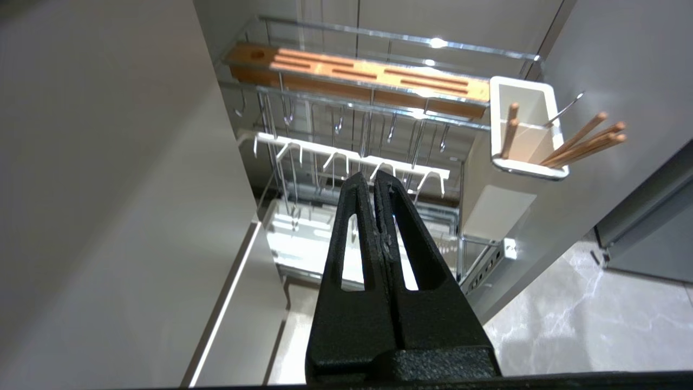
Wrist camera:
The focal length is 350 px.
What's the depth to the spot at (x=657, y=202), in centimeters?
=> 85 cm
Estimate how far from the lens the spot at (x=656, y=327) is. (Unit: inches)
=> 37 in
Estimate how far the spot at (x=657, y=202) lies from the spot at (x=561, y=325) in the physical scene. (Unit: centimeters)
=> 38 cm
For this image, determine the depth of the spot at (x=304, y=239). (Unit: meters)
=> 0.84 m
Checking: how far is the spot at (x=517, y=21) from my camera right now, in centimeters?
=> 58 cm
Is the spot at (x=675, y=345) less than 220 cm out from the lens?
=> Yes
